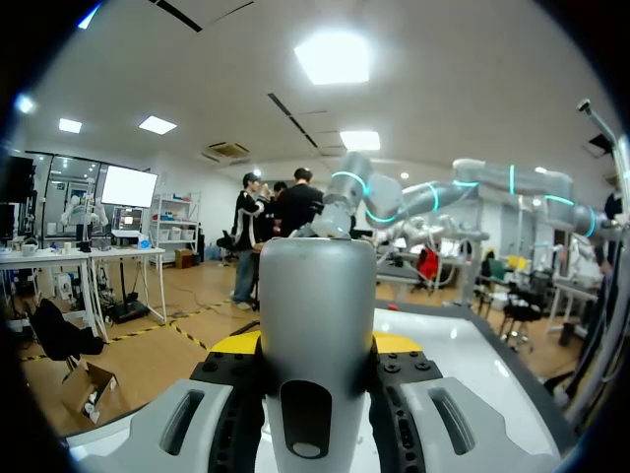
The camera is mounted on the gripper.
pixel (231, 167) vs pixel (329, 305), which is further away
Answer:
pixel (231, 167)
Taking pixel (217, 372) as the closer one, how much farther is pixel (230, 207) in metres?
Answer:
5.27 m
Now determine: pixel (374, 362) or pixel (484, 299), which is farther from the camera?
Answer:
pixel (484, 299)
